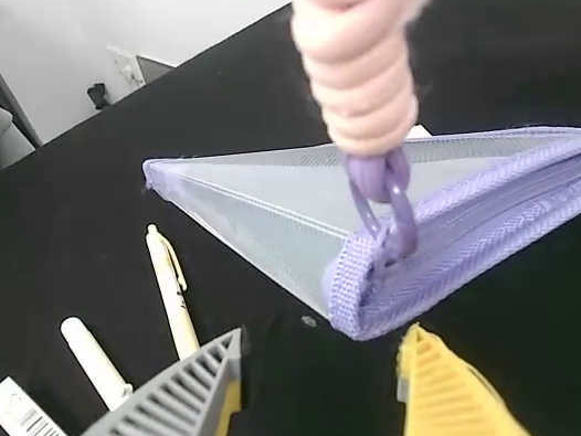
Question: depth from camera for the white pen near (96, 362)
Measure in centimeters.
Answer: Approx. 24.2 centimetres

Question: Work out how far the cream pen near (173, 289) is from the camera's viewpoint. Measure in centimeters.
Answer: Approx. 26.8 centimetres

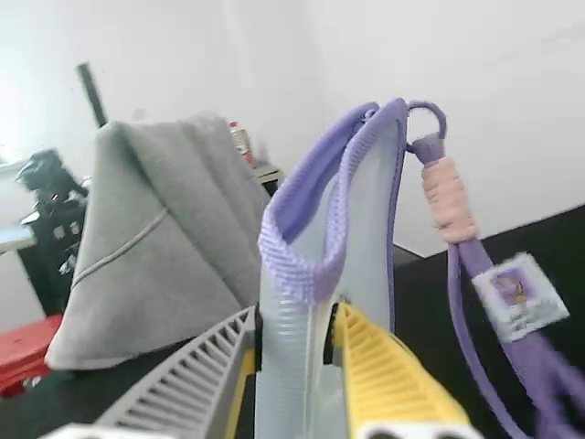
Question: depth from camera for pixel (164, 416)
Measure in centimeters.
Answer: Approx. 9.6 centimetres

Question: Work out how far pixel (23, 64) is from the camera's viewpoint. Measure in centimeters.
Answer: Approx. 179.9 centimetres

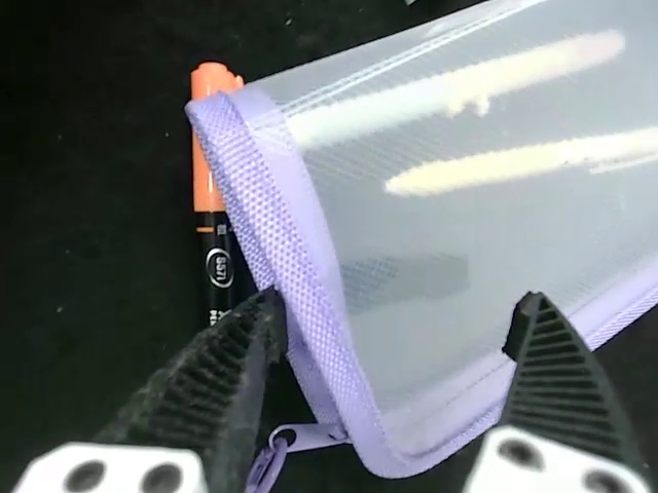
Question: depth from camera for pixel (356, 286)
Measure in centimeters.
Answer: Approx. 15.9 centimetres

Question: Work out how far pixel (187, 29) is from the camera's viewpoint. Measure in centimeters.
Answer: Approx. 14.2 centimetres

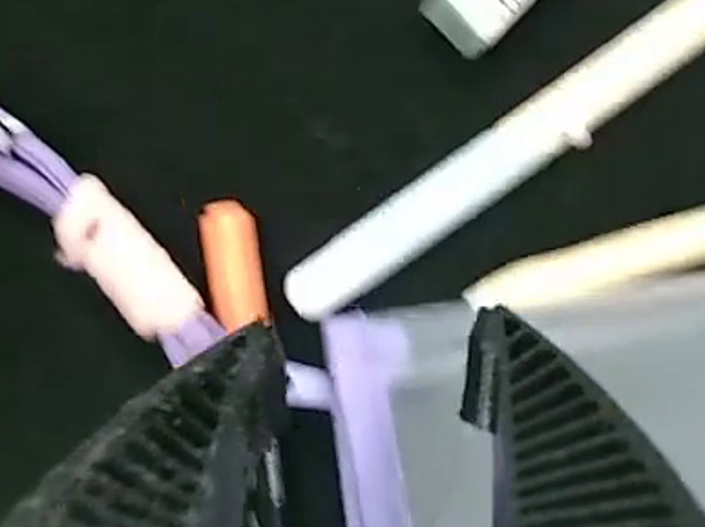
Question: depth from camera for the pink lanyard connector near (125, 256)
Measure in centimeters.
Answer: Approx. 18.3 centimetres

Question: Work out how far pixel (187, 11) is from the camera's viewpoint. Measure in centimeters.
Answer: Approx. 19.9 centimetres

